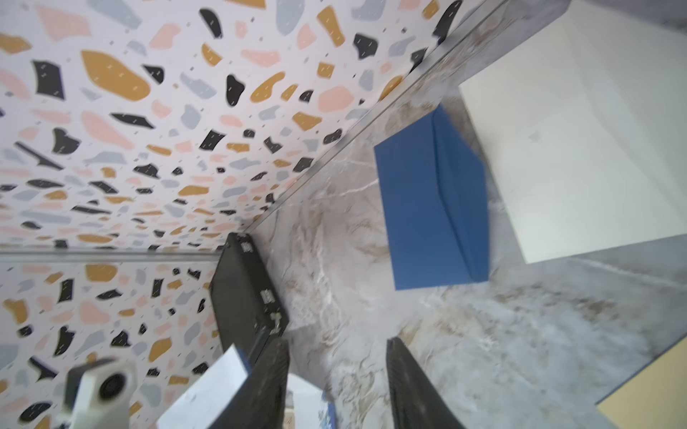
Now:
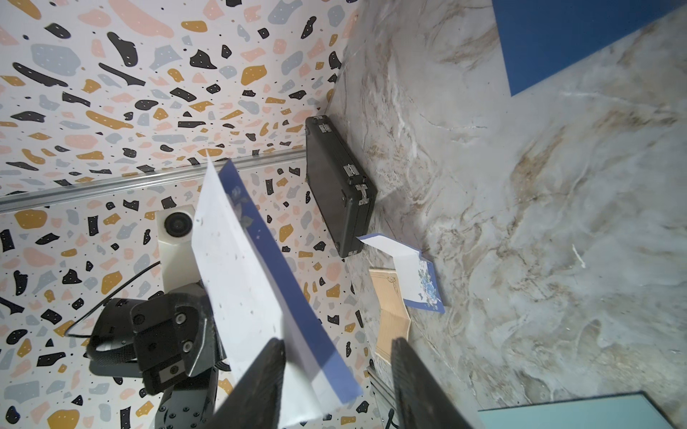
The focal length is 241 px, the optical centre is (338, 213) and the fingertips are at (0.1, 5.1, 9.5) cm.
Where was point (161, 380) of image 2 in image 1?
out of view
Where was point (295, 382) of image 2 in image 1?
out of view
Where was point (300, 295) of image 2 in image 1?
out of view
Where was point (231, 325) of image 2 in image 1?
out of view
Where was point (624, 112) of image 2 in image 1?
[445, 323]
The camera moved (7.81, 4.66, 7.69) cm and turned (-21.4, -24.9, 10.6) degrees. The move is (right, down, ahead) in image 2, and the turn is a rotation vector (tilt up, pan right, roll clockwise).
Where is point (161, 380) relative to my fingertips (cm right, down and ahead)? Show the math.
Same point in image 1: out of view, so can't triangulate
Depth by eye ≈ 19.4 cm
Right of the camera ≈ -14.2 cm
Down from the camera ≈ 12.6 cm
Offset = (right, down, depth) - fingertips = (-14.2, 12.6, 19.4) - (0.1, 5.1, 9.5) = (-14.3, 7.5, 9.9) cm
Is that point where the fingertips would close? no
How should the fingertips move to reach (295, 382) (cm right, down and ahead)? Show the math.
Same point in image 1: out of view, so can't triangulate
Depth by eye ≈ 9.4 cm
Right of the camera ≈ -1.7 cm
Down from the camera ≈ 6.2 cm
Offset = (right, down, depth) - fingertips = (-1.7, 6.2, 9.4) - (0.1, 5.1, 9.5) = (-1.8, 1.1, -0.1) cm
Is that point where the fingertips would close? yes
